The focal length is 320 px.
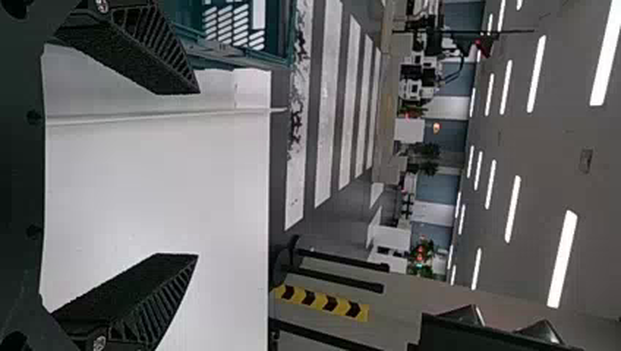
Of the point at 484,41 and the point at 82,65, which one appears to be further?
the point at 484,41

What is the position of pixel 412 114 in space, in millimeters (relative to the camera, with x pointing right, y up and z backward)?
(2915, 1706, -9109)

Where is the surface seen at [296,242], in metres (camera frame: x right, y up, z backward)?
(-0.135, -0.652, -3.042)

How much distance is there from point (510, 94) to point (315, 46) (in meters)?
6.166

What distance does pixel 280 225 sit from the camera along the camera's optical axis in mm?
2684

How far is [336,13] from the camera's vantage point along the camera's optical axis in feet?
11.084

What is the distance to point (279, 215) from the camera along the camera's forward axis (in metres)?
2.640

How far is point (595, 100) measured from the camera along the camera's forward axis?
3351 mm

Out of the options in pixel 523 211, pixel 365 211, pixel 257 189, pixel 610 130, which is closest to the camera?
pixel 257 189

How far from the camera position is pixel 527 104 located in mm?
5717

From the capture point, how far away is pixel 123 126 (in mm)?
390

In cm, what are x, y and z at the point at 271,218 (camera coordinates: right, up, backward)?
(-31.0, -35.6, -253.0)

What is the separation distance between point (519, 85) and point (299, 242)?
608.6 centimetres

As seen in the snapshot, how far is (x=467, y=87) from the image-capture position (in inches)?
484.86

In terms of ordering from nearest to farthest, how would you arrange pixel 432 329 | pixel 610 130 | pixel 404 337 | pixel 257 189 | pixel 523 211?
pixel 257 189, pixel 432 329, pixel 404 337, pixel 610 130, pixel 523 211

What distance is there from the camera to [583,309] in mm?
3095

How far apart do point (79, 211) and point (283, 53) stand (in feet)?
1.038

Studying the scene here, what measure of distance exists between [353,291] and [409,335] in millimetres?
560

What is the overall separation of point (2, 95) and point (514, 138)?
756.5cm

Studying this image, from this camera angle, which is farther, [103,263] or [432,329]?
[432,329]

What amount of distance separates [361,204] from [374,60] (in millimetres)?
2623

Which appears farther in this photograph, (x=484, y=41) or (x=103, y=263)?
(x=484, y=41)

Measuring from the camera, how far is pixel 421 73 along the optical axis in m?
8.720
